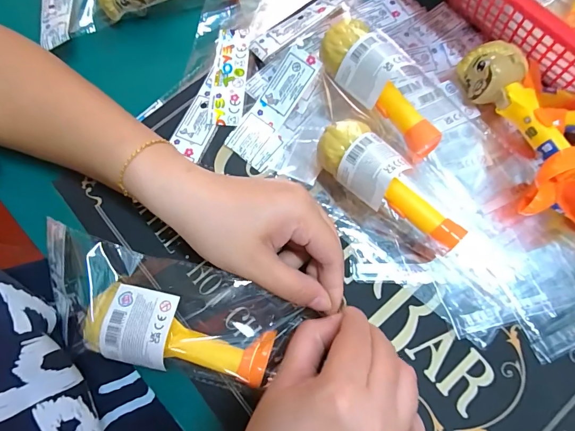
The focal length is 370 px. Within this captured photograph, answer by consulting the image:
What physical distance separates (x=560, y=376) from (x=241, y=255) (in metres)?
0.232

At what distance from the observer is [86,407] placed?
227 mm

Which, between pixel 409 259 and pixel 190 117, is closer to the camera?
pixel 409 259

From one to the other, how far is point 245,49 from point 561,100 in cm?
26.3

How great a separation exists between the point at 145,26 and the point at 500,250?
36.7 centimetres

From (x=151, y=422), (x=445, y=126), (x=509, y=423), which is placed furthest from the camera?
(x=445, y=126)

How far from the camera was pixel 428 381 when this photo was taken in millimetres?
252

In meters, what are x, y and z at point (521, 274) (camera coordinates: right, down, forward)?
(0.170, 0.043, 0.267)

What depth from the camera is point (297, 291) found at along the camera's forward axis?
22.9cm

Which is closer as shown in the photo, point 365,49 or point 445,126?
point 365,49

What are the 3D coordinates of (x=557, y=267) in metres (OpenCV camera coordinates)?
(0.199, 0.038, 0.269)

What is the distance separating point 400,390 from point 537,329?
130mm

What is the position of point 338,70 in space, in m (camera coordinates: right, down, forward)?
(0.039, -0.112, 0.281)

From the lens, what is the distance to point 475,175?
0.287 metres

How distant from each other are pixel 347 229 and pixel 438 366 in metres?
0.114

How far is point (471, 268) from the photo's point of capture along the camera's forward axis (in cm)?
27.0

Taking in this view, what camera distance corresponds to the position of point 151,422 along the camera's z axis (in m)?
0.275

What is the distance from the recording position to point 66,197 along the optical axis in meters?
0.299

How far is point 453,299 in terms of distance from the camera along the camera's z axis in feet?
0.870

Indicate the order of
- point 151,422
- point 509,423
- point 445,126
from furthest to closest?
point 445,126 → point 151,422 → point 509,423

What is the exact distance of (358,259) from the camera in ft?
0.906

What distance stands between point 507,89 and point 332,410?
25.8cm

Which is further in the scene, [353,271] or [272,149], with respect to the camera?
[272,149]
